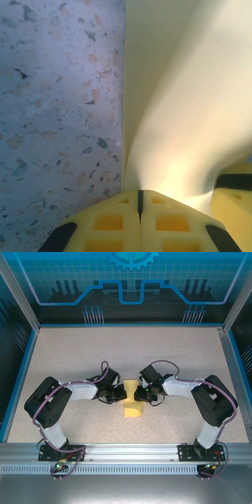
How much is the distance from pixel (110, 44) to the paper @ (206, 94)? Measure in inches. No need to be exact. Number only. 2
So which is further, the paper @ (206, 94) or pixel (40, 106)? paper @ (206, 94)
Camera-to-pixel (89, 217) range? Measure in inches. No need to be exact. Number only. 3
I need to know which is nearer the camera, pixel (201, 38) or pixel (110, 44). pixel (110, 44)
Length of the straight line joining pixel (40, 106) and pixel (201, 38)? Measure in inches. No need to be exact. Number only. 3
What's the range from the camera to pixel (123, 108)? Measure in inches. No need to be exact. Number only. 3
